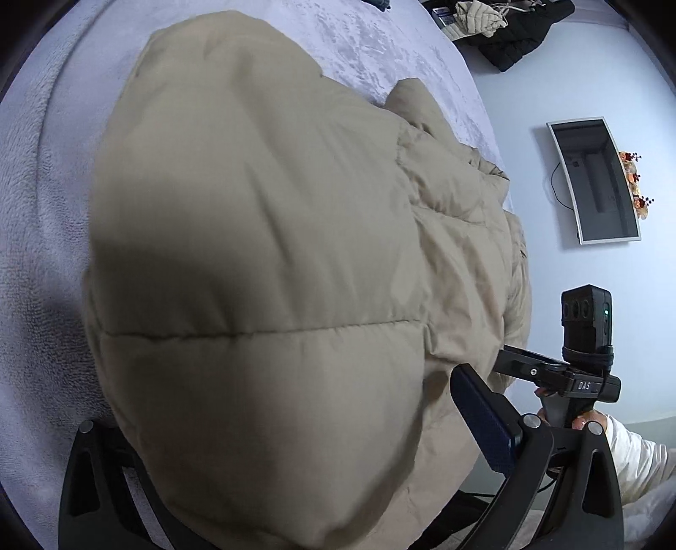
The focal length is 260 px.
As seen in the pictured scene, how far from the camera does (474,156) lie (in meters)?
0.29

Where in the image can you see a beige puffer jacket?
(252, 262)

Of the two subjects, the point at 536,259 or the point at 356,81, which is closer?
the point at 356,81

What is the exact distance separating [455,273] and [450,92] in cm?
62.9

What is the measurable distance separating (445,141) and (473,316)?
0.451ft

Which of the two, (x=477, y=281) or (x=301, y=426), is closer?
(x=301, y=426)

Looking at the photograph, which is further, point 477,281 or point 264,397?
point 477,281

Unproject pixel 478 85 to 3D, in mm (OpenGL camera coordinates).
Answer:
(973, 1445, -1230)

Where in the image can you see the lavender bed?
(29, 237)

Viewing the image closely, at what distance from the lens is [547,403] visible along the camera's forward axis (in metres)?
0.20

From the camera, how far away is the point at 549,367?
0.512 feet

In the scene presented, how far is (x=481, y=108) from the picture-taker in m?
0.68

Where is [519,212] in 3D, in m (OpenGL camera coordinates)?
(1.043, 0.457, -1.226)

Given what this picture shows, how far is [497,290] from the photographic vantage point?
0.494ft

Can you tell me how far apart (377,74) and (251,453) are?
361 mm

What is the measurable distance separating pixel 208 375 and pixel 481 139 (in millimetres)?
801

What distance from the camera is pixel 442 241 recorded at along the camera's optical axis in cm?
12.1

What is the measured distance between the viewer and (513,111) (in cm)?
111.5

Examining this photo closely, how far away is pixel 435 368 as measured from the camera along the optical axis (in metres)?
0.12
